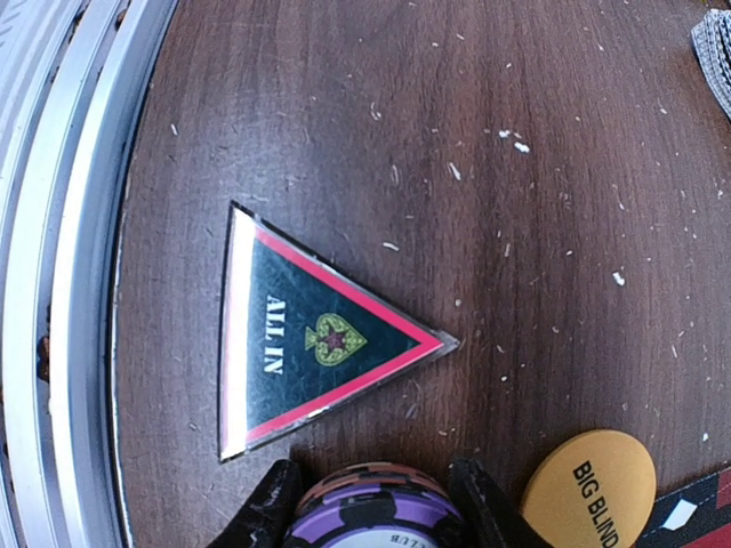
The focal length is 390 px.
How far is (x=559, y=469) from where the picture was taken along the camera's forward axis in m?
0.09

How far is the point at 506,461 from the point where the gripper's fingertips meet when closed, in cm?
3.6

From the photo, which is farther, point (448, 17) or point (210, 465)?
point (448, 17)

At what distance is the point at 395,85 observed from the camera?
111mm

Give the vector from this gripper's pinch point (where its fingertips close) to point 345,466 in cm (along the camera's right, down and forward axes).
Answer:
(-0.8, -0.2, 0.3)

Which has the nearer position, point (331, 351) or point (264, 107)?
point (331, 351)

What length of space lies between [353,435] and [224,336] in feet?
0.14

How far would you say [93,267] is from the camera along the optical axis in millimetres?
105

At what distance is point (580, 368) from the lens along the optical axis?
9.9 centimetres

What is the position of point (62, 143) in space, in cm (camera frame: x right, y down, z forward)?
(-11.7, -4.8, 10.9)

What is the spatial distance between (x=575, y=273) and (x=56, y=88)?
0.679 feet

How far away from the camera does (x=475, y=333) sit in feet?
0.33

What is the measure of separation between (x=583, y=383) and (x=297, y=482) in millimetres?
82

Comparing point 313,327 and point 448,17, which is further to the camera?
point 448,17

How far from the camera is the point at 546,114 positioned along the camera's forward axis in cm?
11.0

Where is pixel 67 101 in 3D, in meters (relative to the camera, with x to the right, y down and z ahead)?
(-0.121, -0.068, 0.112)

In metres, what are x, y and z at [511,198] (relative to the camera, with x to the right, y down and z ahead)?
(0.040, -0.021, 0.106)

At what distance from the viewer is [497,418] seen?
0.10 metres

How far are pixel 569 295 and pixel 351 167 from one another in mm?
73

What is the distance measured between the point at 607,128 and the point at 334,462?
136mm

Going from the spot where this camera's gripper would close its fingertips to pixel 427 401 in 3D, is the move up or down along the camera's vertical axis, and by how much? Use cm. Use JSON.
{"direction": "up", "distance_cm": 2.0}

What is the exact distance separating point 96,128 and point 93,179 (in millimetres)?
21

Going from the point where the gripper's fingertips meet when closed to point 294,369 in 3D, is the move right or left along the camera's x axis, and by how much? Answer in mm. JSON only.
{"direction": "left", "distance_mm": 20}

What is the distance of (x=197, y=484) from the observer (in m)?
0.09

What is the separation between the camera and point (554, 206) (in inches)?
4.16
